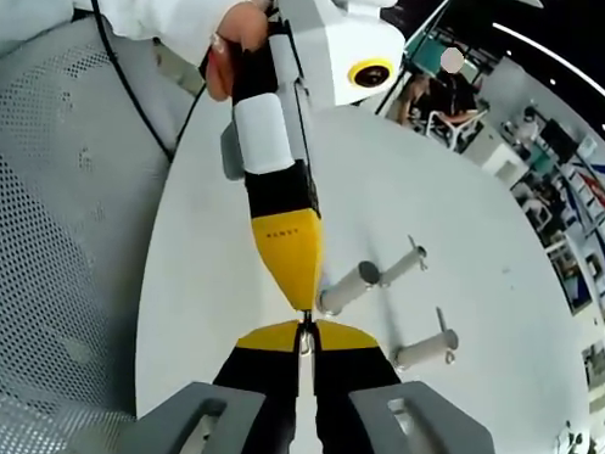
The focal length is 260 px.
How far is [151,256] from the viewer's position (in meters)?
0.179

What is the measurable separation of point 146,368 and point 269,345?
4.48 inches

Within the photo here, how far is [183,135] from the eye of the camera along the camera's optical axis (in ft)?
0.901

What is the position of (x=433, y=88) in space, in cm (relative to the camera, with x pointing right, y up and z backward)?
(116.4, 118.0, -180.5)

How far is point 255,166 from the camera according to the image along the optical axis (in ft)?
0.314

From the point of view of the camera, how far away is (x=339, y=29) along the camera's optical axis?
0.314 ft

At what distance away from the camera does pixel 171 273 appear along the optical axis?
17.9 centimetres

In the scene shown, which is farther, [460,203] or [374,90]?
[460,203]

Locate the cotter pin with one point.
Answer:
[304,336]

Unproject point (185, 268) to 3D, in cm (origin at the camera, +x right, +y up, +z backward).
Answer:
(-9.1, -3.4, -18.7)

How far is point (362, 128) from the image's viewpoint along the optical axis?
0.485m

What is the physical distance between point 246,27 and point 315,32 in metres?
0.041

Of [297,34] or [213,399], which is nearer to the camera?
[213,399]

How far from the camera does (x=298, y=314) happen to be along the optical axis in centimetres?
20.4

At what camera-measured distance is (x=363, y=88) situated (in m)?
0.138

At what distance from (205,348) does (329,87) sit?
0.190m

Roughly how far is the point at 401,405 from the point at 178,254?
0.188 meters

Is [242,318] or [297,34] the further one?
[242,318]
